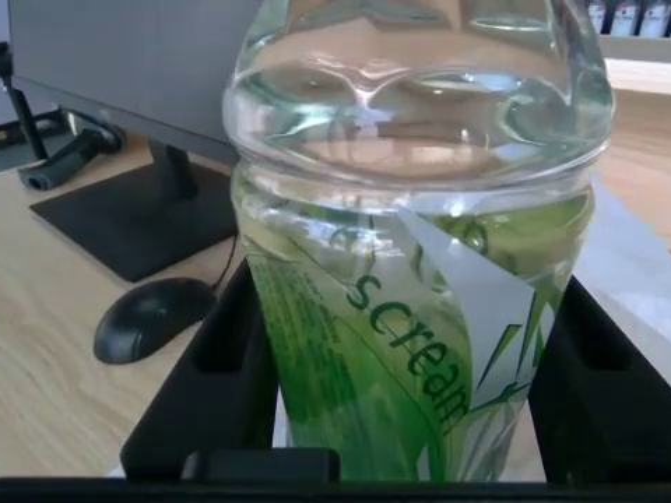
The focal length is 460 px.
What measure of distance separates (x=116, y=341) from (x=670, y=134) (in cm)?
44.9

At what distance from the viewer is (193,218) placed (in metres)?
0.46

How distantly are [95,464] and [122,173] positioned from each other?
0.39 m

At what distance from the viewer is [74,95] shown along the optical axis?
445 millimetres

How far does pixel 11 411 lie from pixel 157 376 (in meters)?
0.09

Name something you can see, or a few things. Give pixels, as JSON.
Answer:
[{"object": "bottle", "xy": [414, 280]}]

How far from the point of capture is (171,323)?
13.42 inches

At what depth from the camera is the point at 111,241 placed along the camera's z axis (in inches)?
17.71

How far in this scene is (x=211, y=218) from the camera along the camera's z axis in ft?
1.51

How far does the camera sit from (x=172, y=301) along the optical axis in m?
0.34

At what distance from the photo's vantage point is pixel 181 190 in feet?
1.59

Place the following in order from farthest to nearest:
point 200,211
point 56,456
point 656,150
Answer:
point 200,211 > point 656,150 > point 56,456

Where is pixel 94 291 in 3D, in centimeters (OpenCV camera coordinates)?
(-21.0, 3.5, 41.1)

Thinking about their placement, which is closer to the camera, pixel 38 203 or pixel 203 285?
pixel 203 285

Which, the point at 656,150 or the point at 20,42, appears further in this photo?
the point at 20,42

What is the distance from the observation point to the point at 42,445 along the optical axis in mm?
282

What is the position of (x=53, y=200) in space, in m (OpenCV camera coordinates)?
(-0.321, -0.058, 0.539)

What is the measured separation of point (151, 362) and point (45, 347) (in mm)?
92
